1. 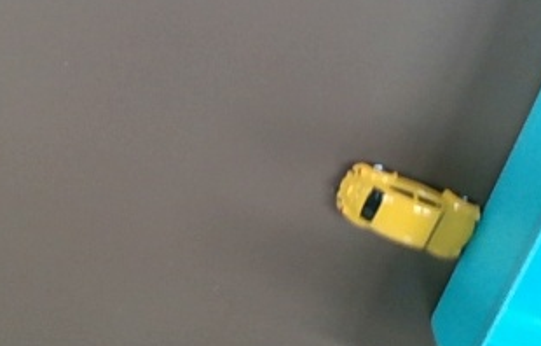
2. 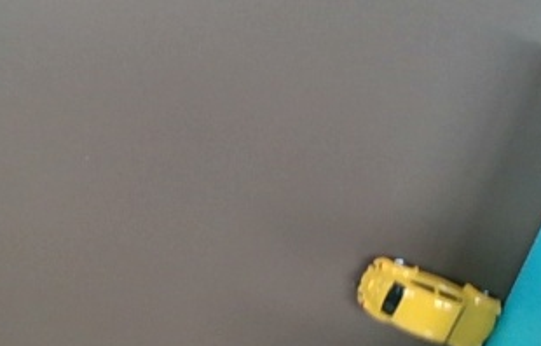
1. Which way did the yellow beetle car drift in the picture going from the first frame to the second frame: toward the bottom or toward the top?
toward the bottom
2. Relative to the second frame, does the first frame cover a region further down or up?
down
